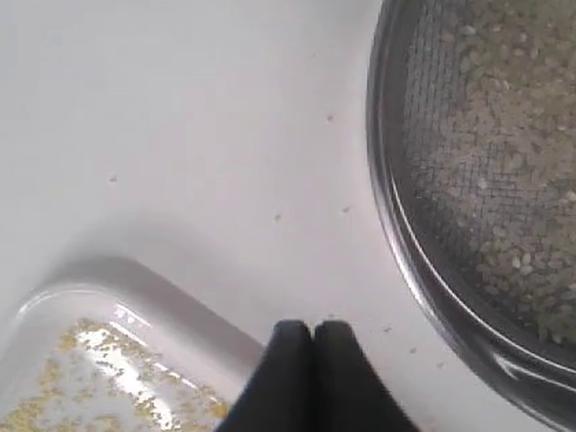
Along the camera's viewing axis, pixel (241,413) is 8.7 cm out.
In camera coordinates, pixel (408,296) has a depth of 24.6 cm.
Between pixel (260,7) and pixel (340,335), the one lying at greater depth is pixel (260,7).
